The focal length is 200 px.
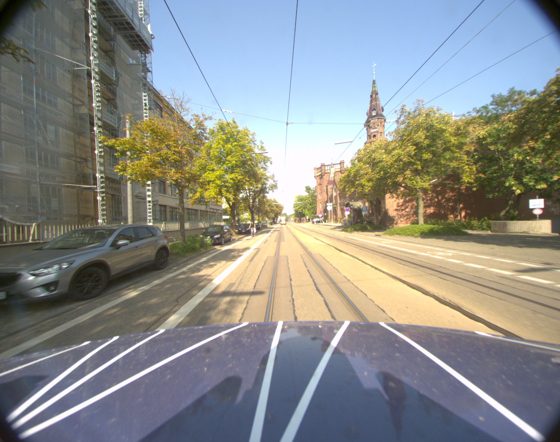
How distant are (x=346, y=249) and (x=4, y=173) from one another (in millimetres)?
18609

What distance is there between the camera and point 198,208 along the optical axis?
4249 centimetres

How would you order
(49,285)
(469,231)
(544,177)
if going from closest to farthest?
(49,285) < (544,177) < (469,231)

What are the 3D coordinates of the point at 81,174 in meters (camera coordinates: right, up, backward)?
(-13.67, 3.36, -13.50)

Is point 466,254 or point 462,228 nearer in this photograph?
point 466,254

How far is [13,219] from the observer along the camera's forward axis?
35.7ft

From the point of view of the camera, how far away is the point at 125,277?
17.7 ft

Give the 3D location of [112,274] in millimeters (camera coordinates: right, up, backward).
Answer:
(-4260, -1293, -4975)

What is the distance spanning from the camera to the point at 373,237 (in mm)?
17525

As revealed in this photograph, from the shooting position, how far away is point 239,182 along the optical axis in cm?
1968

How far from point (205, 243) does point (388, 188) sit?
18548 millimetres

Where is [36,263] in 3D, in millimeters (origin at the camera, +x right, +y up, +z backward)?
(-5077, -836, -4082)

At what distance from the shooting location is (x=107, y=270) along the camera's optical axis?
484 centimetres

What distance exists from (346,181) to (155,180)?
22.2 m

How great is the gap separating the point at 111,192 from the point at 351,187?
26.1 m

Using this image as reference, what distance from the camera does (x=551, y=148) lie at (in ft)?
23.9

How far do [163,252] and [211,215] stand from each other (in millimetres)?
47024

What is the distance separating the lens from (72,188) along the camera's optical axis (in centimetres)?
1283

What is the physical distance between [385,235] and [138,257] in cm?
1713

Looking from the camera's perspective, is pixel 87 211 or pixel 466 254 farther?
pixel 87 211

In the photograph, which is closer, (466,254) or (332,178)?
(466,254)

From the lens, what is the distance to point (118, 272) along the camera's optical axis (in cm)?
515

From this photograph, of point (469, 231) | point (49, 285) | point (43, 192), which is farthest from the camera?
point (469, 231)
